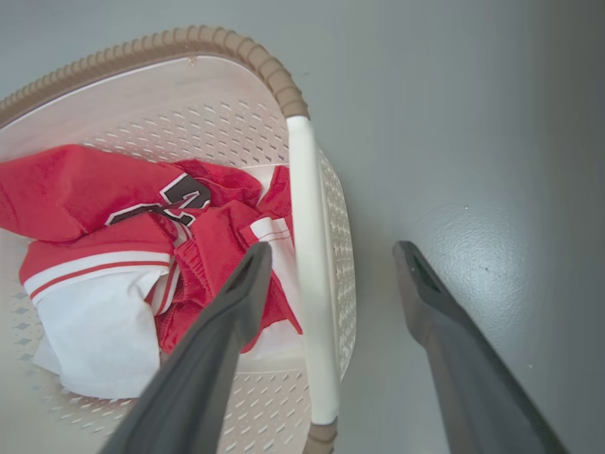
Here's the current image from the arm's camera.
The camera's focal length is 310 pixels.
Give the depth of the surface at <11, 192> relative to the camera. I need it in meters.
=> About 0.187 m
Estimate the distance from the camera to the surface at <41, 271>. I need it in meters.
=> About 0.208 m
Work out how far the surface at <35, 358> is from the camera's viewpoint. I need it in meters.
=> About 0.233 m
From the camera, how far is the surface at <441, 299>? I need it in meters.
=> About 0.079 m
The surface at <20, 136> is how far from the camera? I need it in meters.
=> About 0.175 m
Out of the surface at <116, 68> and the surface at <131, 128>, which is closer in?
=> The surface at <116, 68>
